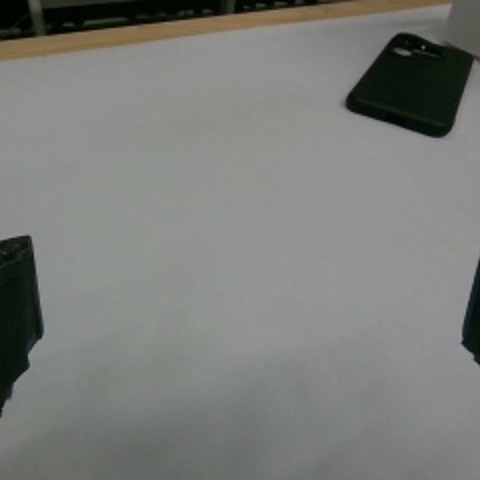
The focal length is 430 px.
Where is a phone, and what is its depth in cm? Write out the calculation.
Location: (407, 91)
Edge pixels: (369, 68), (460, 97)
Apparent size = √((460 − 369)² + (97 − 68)²) = 96 px
True size ≈ 7.3 cm
Depth = focal length × true size ÷ apparent size = 430 × 7.3 ÷ 96 = 32.7 cm
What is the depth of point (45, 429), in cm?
14.6
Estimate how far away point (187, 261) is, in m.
0.205
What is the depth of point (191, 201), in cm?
23.6
